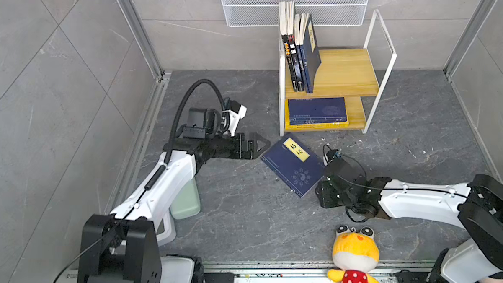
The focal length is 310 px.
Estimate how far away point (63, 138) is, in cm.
76.0
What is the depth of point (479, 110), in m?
1.115
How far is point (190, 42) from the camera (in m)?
1.159
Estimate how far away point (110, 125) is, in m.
0.861
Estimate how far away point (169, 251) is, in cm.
80.8
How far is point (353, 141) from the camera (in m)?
1.028
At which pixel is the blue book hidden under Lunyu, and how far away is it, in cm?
(320, 109), 99.0 cm
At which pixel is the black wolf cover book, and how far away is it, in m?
(294, 53), 0.777 m
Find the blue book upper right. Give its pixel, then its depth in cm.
(300, 19), 81.6 cm
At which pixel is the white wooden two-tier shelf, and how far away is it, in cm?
(319, 89), 89.9 cm
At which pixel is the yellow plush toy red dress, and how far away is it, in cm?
(355, 252), 73.2 cm
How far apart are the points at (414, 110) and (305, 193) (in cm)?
51.7
